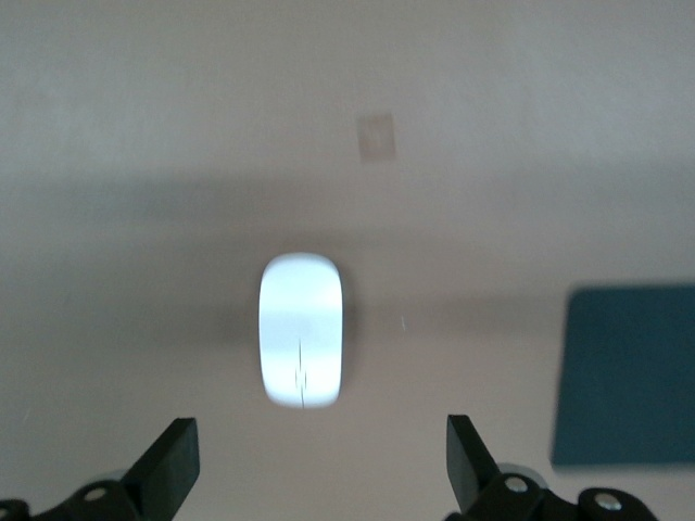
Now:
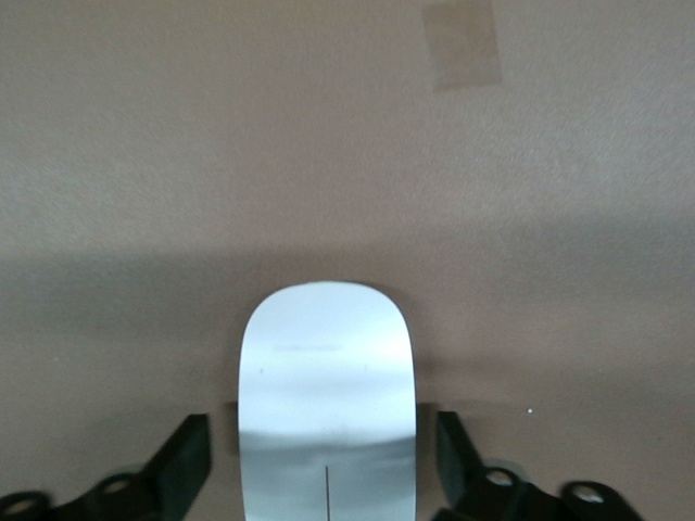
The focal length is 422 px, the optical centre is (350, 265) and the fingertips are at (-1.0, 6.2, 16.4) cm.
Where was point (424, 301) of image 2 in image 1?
[352, 269]
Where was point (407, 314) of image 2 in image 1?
[342, 277]
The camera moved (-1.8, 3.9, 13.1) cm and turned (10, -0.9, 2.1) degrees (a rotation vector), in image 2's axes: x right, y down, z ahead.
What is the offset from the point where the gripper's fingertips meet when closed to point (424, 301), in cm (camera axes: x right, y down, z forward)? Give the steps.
In image 1: (352, 269)
Lens distortion: small
Corrected for the turn = (352, 269) rotated by (-10, 0.9, -2.1) degrees = (360, 343)
Disparity in x = 360 − 424 = -64 px
Pixels from centre = 360 − 350 = 10 px
Depth = (focal length × move right − pixels from centre × move ahead) / disparity = (422 × (-1.8) − 10 × 13.1) / (-64) = (-759.6 − 131) / (-64) = -890.6 / (-64) = 13.9 cm
Right of the camera = (x − centre x) × depth / focal length = (424 − 350) × 13.9 / 422 = 2.4 cm
Down from the camera = (y − centre y) × depth / focal length = (301 − 265) × 13.9 / 422 = 1.2 cm
From the fingertips = (right, down, depth) − fingertips = (2.4, 1.2, 13.9) − (-1.0, 6.2, 16.4) = (3.4, -5.0, -2.5) cm
If I closed now, would that point be between the fingertips? no
